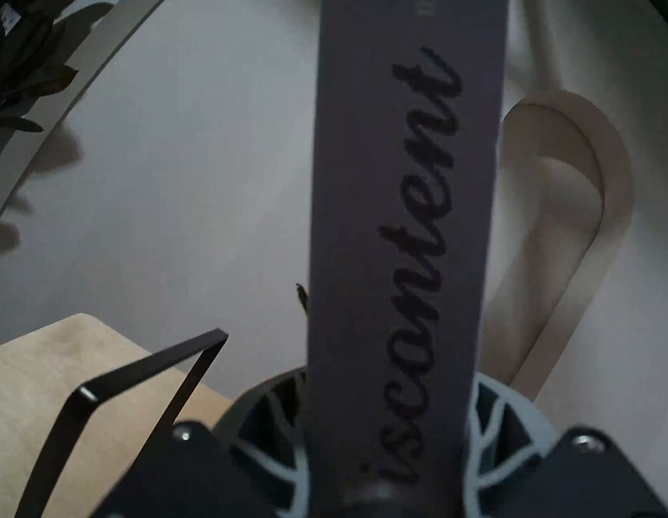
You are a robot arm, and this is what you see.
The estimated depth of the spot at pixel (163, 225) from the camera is 4.6 ft.
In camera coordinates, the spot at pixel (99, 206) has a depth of 4.4 ft.
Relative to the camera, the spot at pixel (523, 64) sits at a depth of 4.6 ft.
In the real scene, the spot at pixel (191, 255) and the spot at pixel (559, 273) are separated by 5.2 ft, point to point.
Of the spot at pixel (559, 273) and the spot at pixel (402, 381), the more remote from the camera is the spot at pixel (559, 273).
